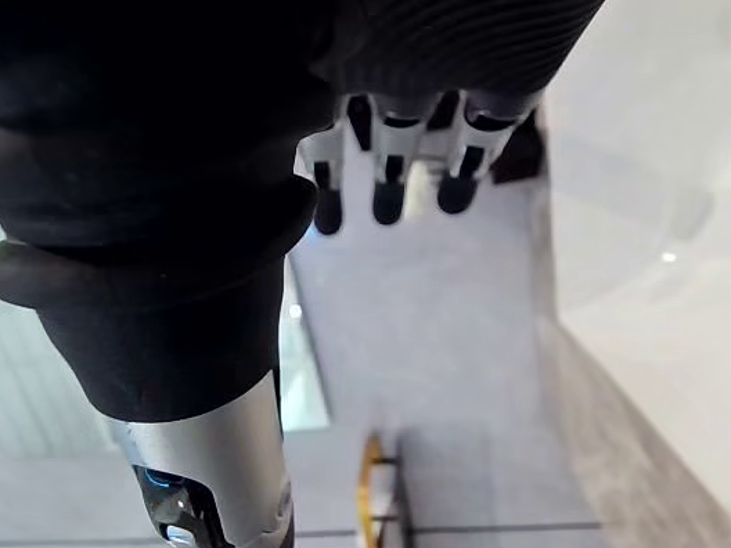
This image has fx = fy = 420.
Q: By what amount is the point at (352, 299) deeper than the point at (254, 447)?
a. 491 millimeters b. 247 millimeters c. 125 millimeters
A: a.
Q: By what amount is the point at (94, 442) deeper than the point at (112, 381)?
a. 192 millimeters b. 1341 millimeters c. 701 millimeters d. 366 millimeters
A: c.
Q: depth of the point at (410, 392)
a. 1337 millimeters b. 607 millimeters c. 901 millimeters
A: b.
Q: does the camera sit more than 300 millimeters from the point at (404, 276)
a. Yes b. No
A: a.
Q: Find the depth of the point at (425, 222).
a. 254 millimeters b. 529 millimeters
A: b.
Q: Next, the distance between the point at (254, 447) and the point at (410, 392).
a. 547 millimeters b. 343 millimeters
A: a.
